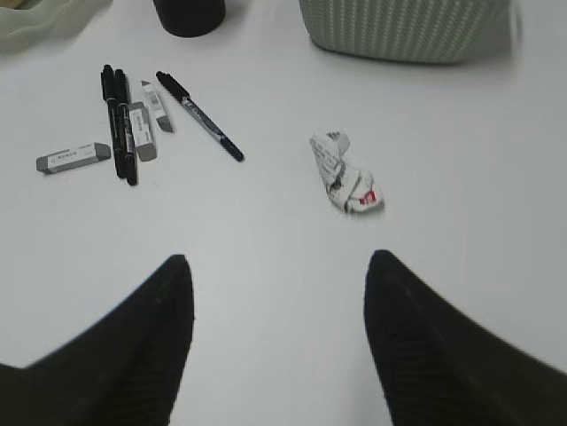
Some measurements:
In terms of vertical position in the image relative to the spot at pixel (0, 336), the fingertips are further up.
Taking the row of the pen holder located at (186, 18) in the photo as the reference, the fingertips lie below it.
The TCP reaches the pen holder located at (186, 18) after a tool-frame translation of 9.2 cm to the left, 5.4 cm up and 39.8 cm forward.
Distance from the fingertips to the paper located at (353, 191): 26.1 cm.
